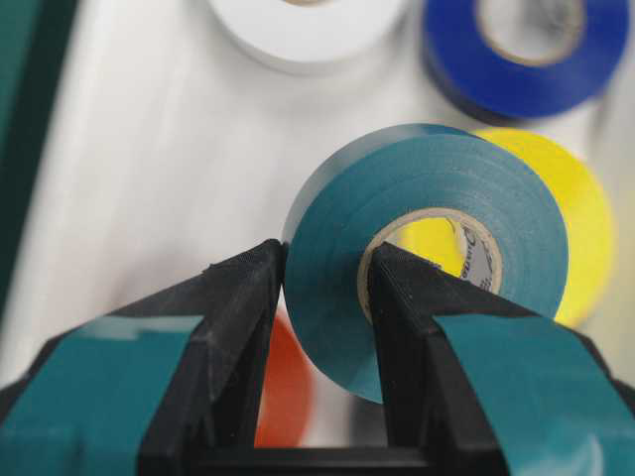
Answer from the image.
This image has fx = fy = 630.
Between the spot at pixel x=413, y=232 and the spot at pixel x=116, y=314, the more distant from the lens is the spot at pixel x=413, y=232.
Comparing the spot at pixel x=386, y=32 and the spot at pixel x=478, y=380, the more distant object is the spot at pixel x=386, y=32.
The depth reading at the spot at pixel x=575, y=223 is 226 mm.
